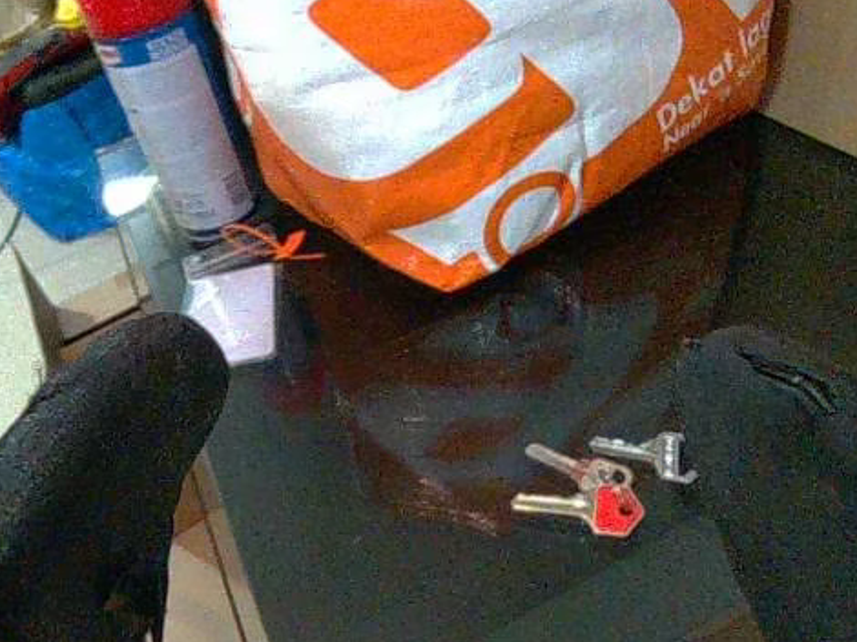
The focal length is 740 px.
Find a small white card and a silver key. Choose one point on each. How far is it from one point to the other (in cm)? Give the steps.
Small white card: pixel (230, 305), depth ~ 43.2 cm
Silver key: pixel (591, 473), depth ~ 30.6 cm
Difference across the image ~ 18.9 cm
Depth difference = 43.2 - 30.6 = 12.6 cm
Distance = sqrt(difference across the image**2 + depth difference**2) = sqrt(18.9**2 + 12.6**2) = 22.7 cm
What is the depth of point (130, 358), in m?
0.081
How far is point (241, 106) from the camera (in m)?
0.394
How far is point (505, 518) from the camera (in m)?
0.304
